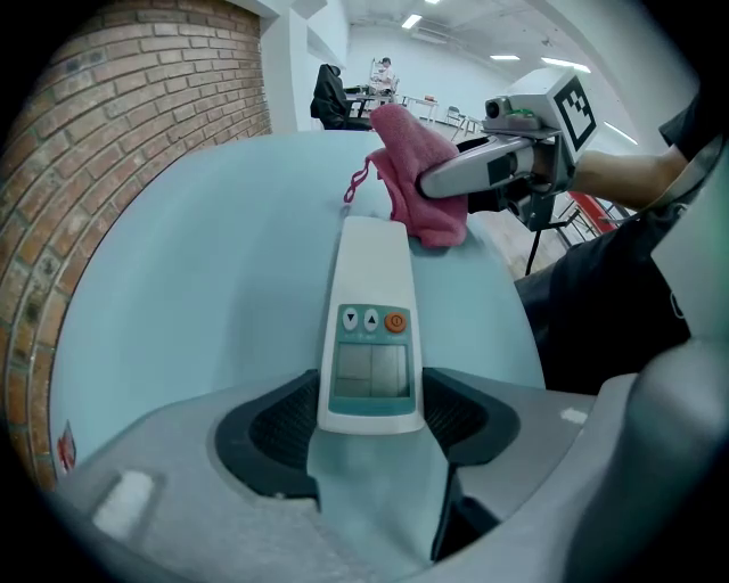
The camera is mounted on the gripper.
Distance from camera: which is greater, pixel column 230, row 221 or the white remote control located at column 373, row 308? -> Pixel column 230, row 221
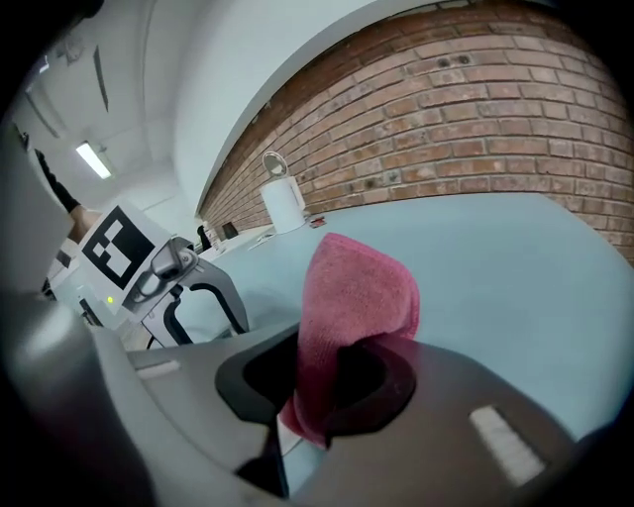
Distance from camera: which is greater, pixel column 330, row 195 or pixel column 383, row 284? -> Pixel column 330, row 195
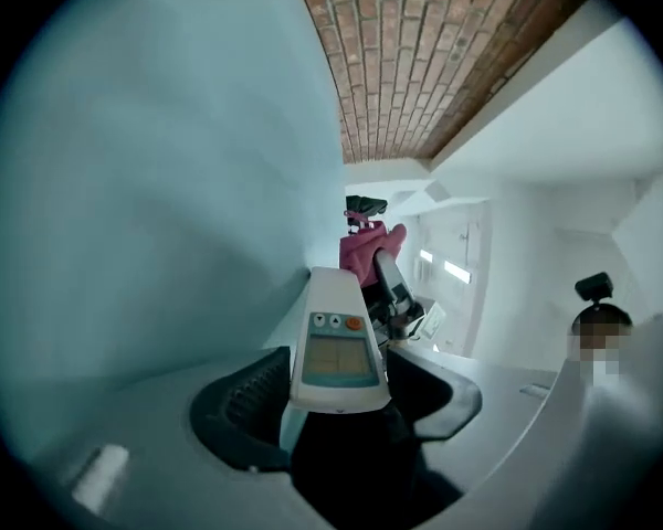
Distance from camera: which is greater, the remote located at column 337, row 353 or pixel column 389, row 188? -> Pixel column 389, row 188
